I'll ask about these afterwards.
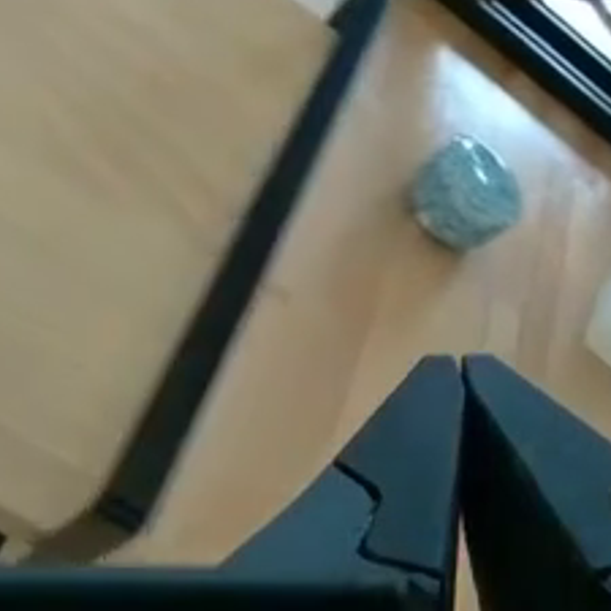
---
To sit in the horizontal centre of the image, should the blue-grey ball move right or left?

left

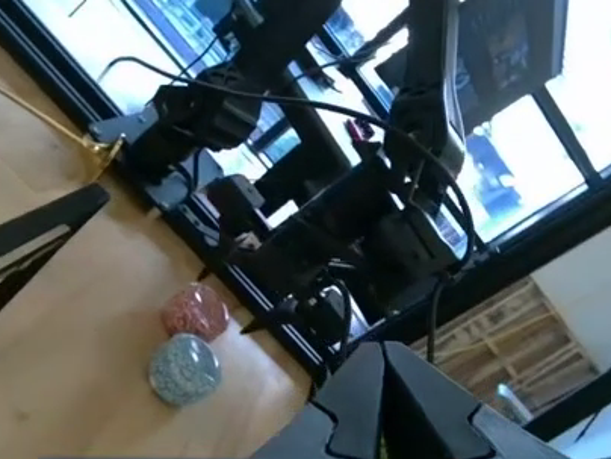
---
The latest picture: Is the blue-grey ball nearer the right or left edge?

left

